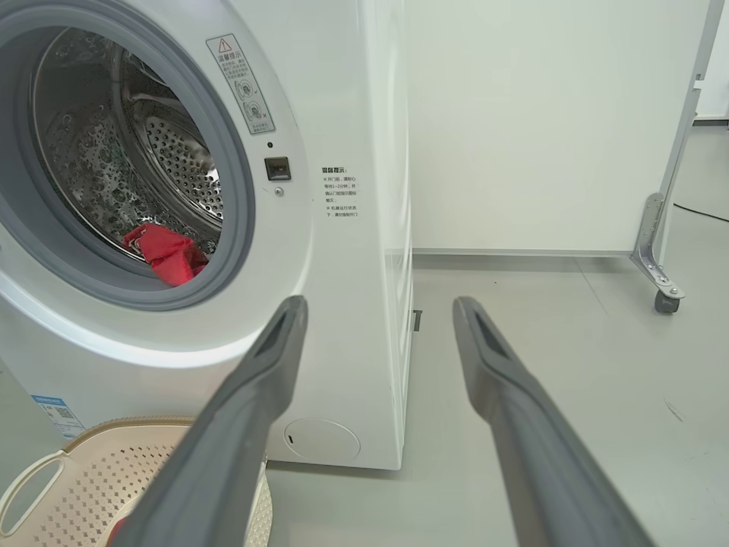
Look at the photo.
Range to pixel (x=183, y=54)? 31.4 cm
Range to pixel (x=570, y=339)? 79.9 cm
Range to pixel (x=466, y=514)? 49.6 cm
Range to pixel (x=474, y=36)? 76.8 cm
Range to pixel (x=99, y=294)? 45.3 cm
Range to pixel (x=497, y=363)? 9.2 cm
